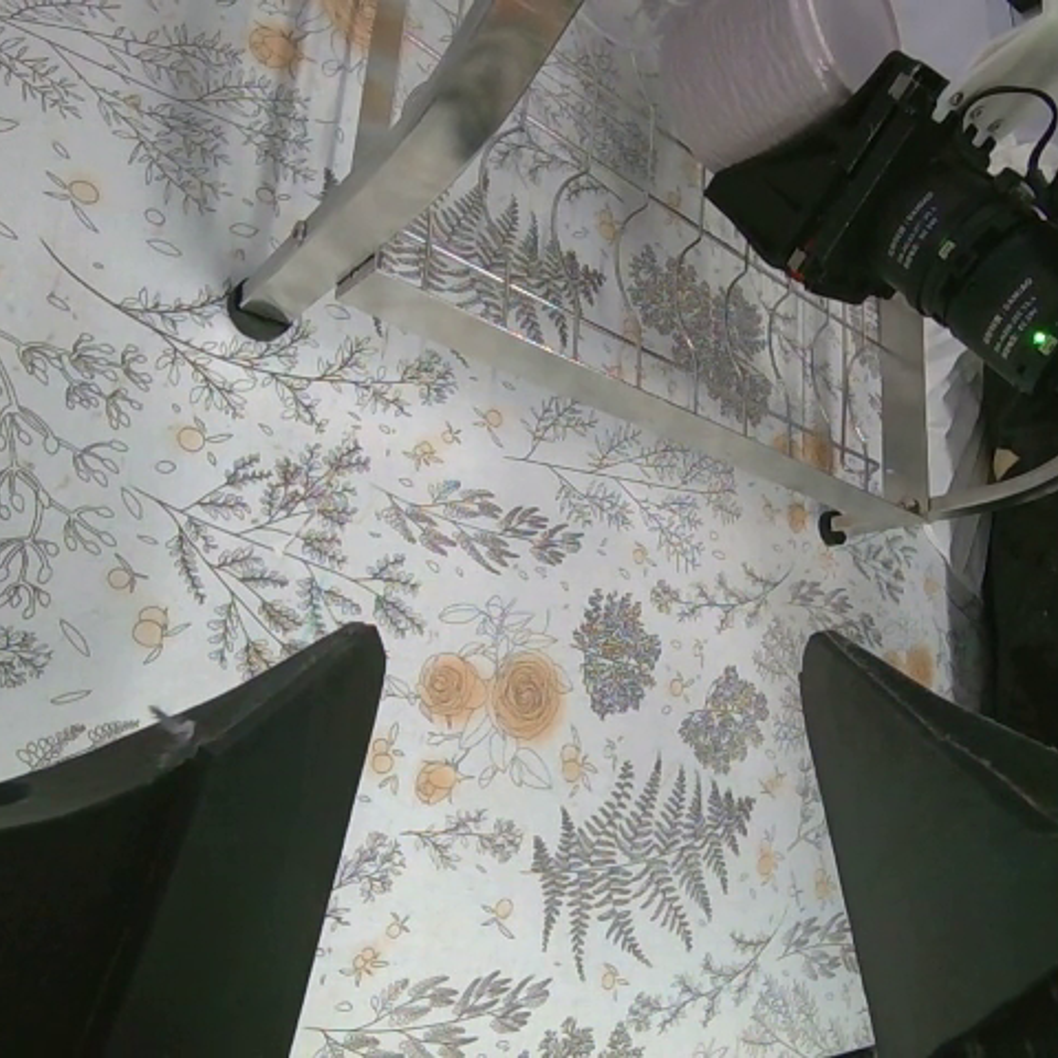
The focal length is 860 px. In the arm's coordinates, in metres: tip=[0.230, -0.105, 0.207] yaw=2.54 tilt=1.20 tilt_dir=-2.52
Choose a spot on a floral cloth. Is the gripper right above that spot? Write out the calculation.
Floral cloth: at (148, 501)
Spot straight below the gripper: (204, 677)
Offset right in the image ≈ -0.024 m
Offset up in the image ≈ 0.059 m
Image right, in the arm's axes = (cos(yaw), sin(yaw)) = (cos(2.54), sin(2.54)) = (-0.824, 0.566)
Image up, in the arm's axes = (-sin(yaw), cos(yaw)) = (-0.566, -0.824)
Move = offset right × image right + offset up × image up = -0.024 × (-0.824, 0.566) + 0.059 × (-0.566, -0.824) = (-0.014, -0.062) m
New position = tip + move = (0.230, -0.105) + (-0.014, -0.062) = (0.216, -0.167) m
Length of the move = √((-0.014)² + (-0.062)²) = 0.064 m
Lined up (within 0.02 m)? 0.064 ≥ 0.02, so no
